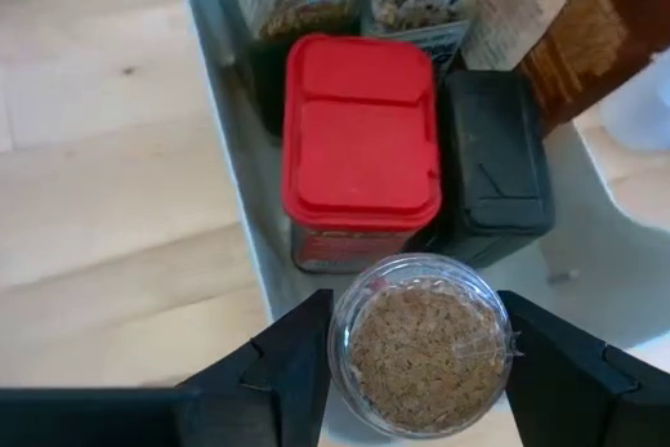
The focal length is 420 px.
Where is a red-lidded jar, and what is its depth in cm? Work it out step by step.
Pixel: (360, 129)
Opposite edges: (282, 153), (438, 153)
Apparent span = 438 − 282 = 156 px
Physical span ≈ 4.7 cm
Depth = focal length × physical span ÷ apparent span = 420 × 4.7 ÷ 156 = 12.7 cm
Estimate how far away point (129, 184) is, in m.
0.20
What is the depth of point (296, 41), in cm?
13.3
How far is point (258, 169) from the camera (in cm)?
19.9
